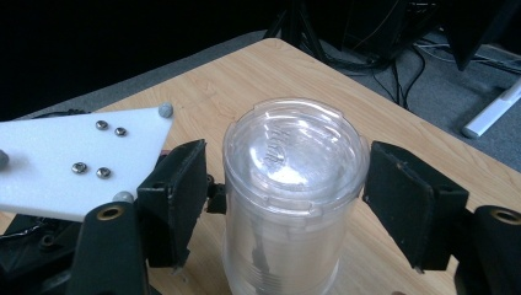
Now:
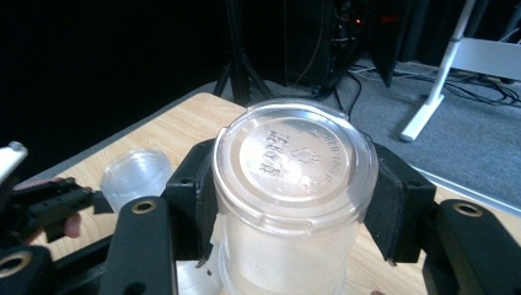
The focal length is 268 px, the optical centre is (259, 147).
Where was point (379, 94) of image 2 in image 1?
[444, 76]
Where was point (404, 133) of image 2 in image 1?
[469, 127]
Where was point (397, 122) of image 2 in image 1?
[461, 113]
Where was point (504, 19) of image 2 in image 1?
out of view
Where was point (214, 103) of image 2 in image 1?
[288, 54]
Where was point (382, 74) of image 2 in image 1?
[457, 55]
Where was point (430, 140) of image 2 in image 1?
[497, 141]
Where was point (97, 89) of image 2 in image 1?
[138, 17]
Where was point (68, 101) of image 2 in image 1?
[107, 26]
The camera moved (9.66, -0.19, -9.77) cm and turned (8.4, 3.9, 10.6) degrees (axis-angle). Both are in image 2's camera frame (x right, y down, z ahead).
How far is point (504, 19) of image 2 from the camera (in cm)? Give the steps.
In image 1: out of view, so can't triangulate
Estimated depth: about 146.4 cm
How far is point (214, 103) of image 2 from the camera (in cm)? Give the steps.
In image 1: (288, 54)
Lens distortion: small
Without the rotation = (288, 54) rotated by (-8.4, -3.9, -10.6) degrees = (256, 94)
Disparity in x = 256 - 214 = 42 px
Pixels from centre = 256 - 259 = -3 px
Depth = (focal length * move right - pixels from centre * move ahead) / disparity = (268 * 9.66 - (-3) * (-9.77)) / 42 = (2588.88 - 29.31) / 42 = 2559.57 / 42 = 60.9 cm
